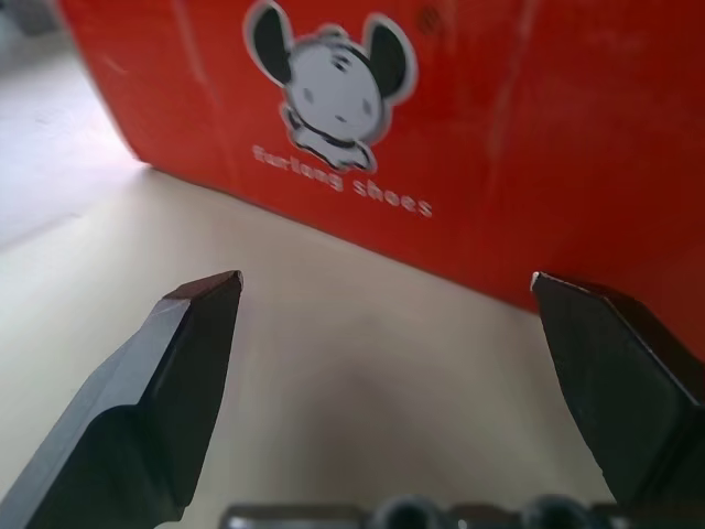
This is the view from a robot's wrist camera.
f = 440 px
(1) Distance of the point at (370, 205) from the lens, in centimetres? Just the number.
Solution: 12.0
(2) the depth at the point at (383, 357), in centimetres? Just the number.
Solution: 11.3
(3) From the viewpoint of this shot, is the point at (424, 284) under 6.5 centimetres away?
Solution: No.
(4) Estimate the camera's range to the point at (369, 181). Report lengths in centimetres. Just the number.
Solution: 11.3
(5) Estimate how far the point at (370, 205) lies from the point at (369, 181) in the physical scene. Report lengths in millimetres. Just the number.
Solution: 9
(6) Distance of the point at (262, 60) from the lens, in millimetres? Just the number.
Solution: 104
